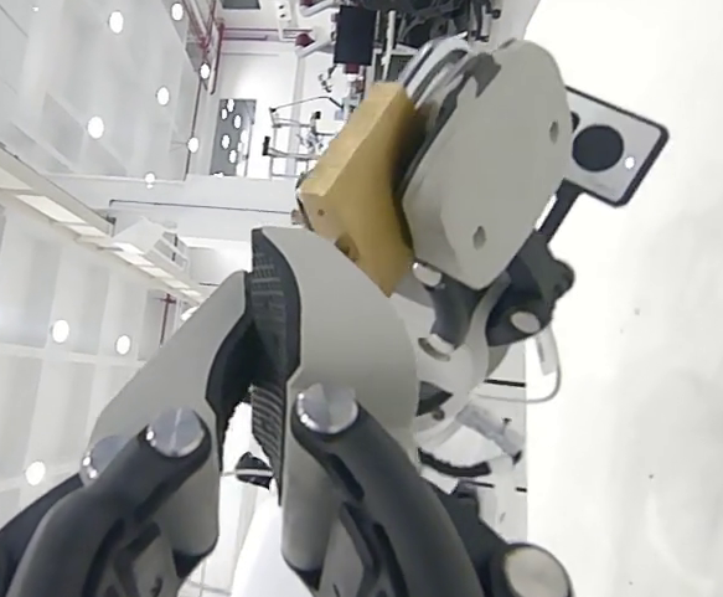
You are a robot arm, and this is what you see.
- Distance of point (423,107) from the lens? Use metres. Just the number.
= 0.135
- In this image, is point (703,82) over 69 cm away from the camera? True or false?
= False
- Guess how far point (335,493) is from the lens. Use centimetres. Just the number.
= 8.5
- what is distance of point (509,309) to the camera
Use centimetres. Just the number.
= 18.6
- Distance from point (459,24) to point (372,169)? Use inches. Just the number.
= 181.4
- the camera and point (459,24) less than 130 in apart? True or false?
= False
